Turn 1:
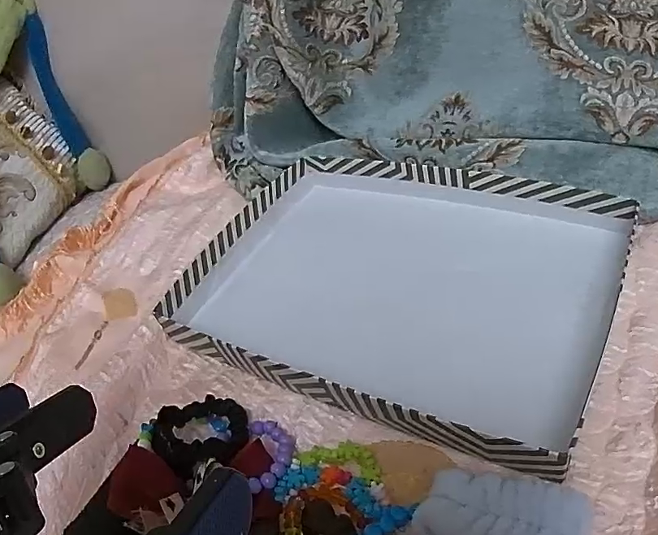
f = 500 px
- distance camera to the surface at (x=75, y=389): 167 millimeters
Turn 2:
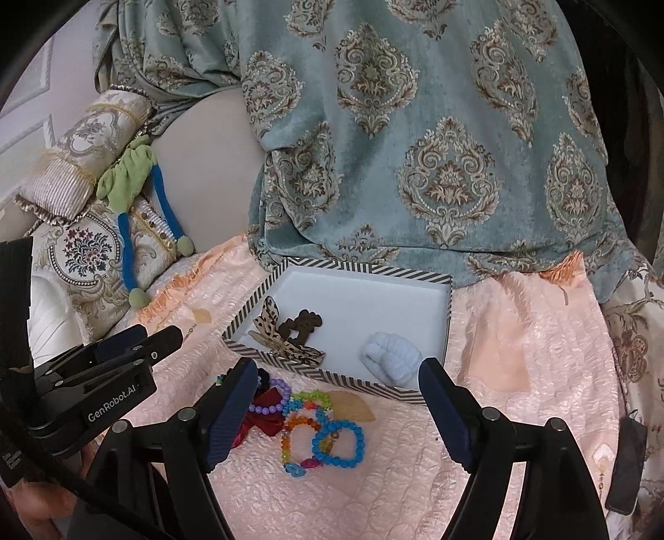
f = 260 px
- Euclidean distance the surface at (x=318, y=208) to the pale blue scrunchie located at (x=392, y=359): 396 millimeters
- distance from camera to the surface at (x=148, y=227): 686 millimeters
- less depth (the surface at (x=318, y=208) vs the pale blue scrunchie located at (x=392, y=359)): the pale blue scrunchie located at (x=392, y=359)
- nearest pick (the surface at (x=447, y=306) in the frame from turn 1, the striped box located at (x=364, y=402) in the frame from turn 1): the striped box located at (x=364, y=402) in the frame from turn 1
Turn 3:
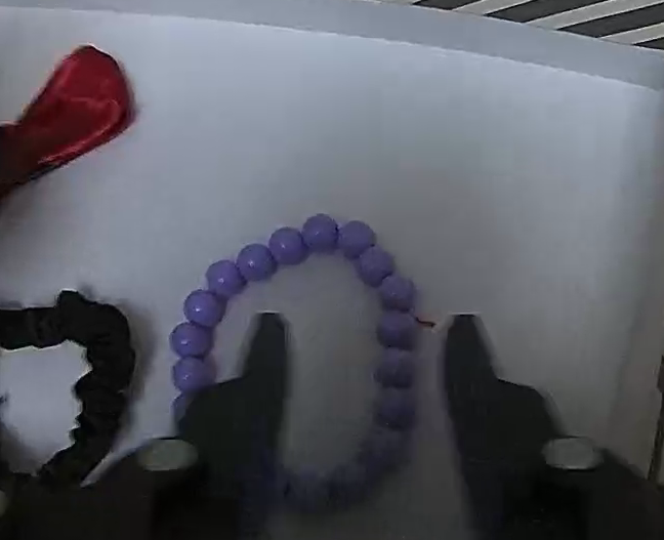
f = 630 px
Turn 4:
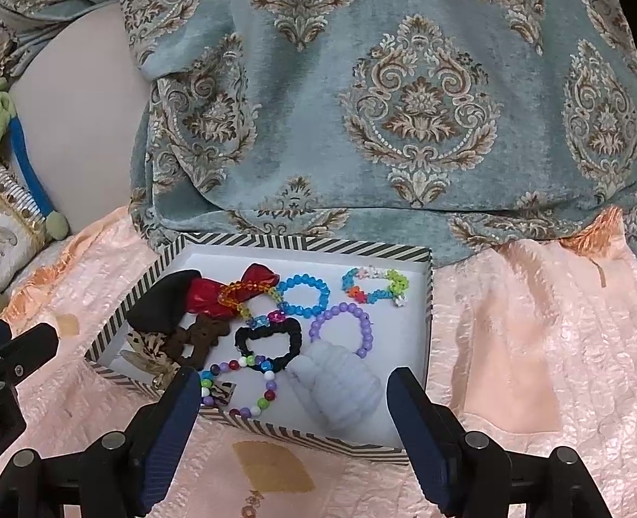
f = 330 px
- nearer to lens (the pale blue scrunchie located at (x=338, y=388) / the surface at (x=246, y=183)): the pale blue scrunchie located at (x=338, y=388)
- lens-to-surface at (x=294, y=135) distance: 447 millimeters
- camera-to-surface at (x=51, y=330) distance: 124 millimeters
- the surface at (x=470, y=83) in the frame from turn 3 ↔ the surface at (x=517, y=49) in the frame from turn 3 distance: 17 millimeters
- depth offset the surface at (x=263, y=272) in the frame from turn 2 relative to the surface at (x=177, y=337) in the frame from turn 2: 405 millimeters
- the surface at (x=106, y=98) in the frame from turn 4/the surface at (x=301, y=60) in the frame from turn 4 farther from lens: the surface at (x=106, y=98) in the frame from turn 4
